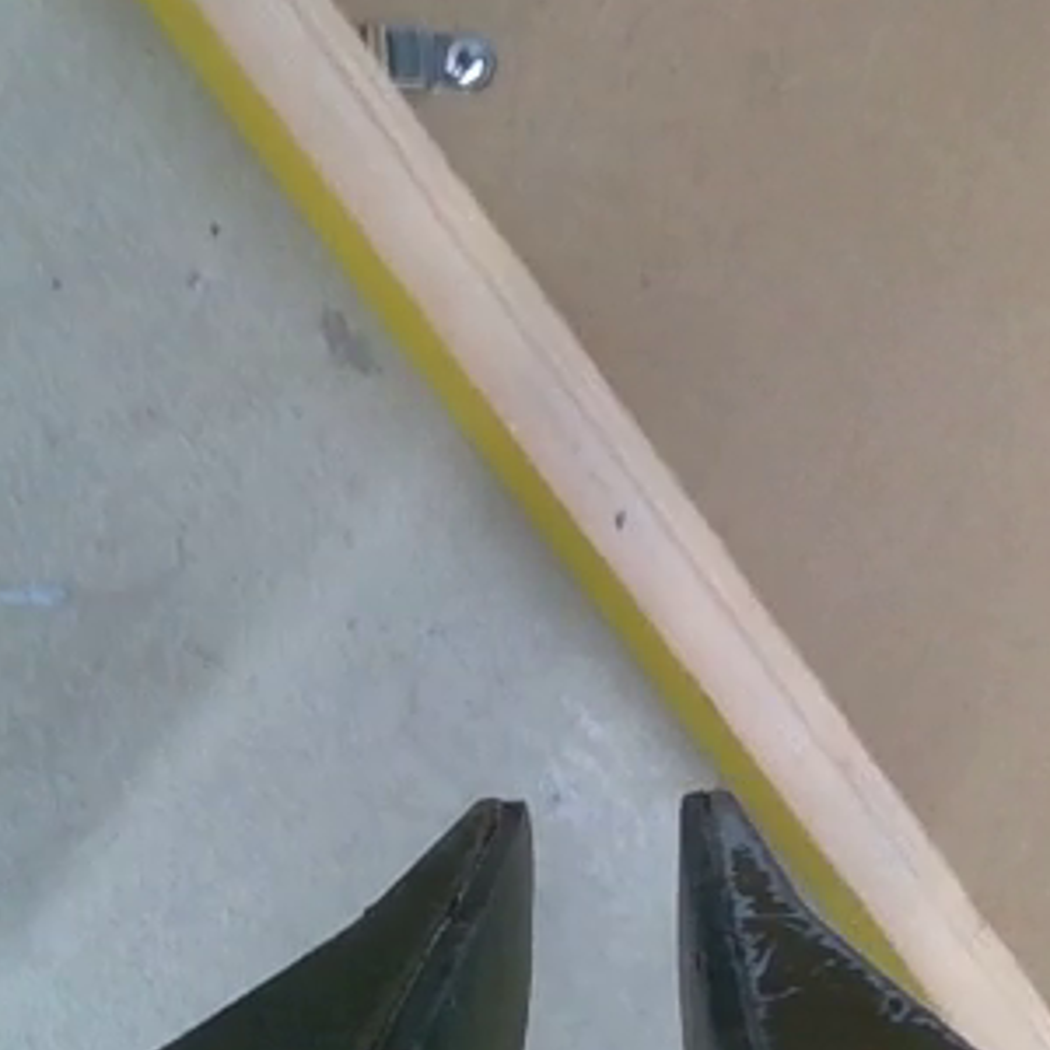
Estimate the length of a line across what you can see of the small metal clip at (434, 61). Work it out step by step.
Physical size: about 1.6 cm
Edges: (376, 54), (494, 69)
Size in pixels = sqrt((494 - 376)^2 + (69 - 54)^2) = 119 px
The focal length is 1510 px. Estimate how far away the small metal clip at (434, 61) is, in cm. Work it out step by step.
Depth = focal length * physical size / size in pixels = 1510 * 1.6 / 119 = 20.3 cm
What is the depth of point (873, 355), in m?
0.234
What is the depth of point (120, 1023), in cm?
20.1
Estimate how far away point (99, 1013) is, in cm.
20.0
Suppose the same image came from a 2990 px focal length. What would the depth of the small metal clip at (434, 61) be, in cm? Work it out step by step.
Depth = focal length * physical size / size in pixels = 2990 * 1.6 / 119 = 40.2 cm
